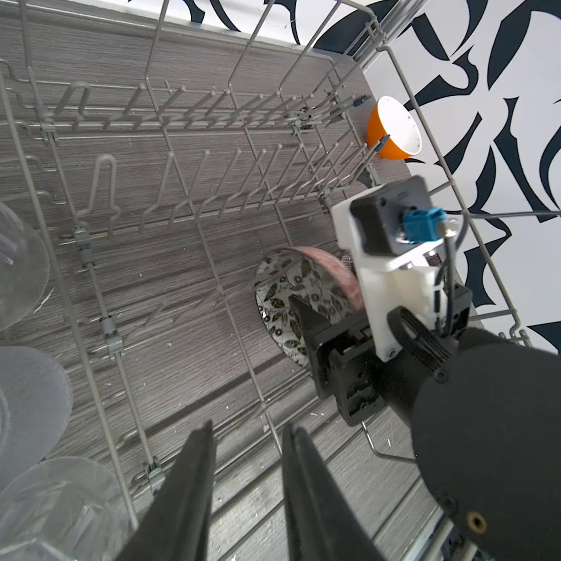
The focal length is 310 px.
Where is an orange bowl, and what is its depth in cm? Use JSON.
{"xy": [391, 121], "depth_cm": 57.2}
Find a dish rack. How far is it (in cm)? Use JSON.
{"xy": [124, 156], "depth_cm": 34.2}
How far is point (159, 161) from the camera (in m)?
0.363
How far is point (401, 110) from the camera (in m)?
0.601
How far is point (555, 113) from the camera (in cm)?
51.1
